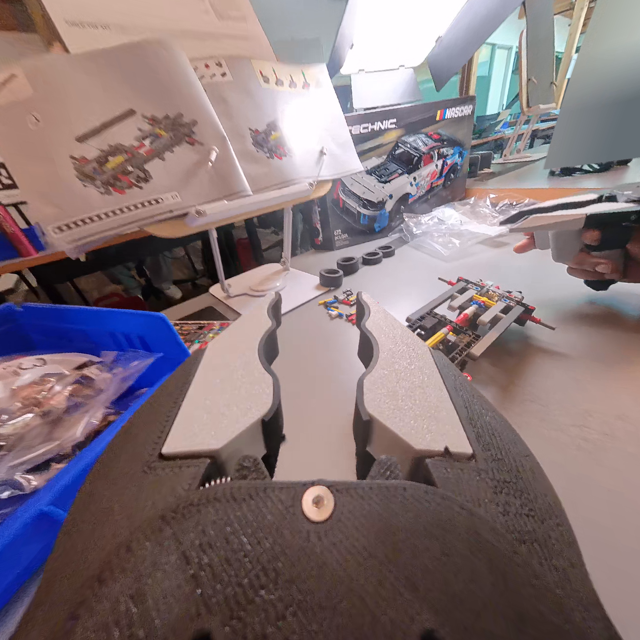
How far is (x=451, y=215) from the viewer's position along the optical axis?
61.8 centimetres

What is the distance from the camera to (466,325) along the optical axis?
0.922ft

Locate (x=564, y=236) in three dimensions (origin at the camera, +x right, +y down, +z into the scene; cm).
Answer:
(27.5, -9.4, 30.3)

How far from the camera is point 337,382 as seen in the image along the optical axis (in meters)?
0.29

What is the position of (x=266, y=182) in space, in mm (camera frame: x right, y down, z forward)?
(-81, -208, 407)

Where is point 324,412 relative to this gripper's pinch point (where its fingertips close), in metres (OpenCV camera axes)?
(0.004, 0.105, 0.109)

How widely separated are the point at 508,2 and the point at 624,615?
0.76 metres

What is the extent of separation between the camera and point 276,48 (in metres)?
3.74

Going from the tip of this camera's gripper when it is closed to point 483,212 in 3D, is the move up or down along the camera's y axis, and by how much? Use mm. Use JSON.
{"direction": "up", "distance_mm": 232}

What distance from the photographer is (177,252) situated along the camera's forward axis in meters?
2.33

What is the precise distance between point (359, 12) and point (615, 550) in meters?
0.74

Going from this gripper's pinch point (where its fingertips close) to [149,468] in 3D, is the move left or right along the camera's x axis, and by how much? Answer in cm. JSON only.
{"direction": "left", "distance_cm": 3.8}

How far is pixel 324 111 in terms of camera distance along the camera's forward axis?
484 millimetres

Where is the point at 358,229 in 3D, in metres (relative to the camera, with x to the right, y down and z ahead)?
(0.094, -0.218, 0.650)

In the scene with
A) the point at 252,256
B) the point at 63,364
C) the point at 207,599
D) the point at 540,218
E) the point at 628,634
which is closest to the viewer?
the point at 207,599

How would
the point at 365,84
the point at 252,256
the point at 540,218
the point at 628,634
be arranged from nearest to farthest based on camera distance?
the point at 628,634 < the point at 540,218 < the point at 365,84 < the point at 252,256

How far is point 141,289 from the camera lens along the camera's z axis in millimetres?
2071

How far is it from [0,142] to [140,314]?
246mm

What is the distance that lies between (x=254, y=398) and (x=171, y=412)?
22 millimetres

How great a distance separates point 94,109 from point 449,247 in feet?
1.88

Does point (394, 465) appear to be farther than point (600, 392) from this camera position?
No

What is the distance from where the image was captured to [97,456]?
0.650ft

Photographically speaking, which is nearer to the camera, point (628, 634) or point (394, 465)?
point (394, 465)

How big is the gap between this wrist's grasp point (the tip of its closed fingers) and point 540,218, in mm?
302

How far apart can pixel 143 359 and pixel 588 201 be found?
516 millimetres

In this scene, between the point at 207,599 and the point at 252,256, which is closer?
the point at 207,599

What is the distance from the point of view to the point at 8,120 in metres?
0.29
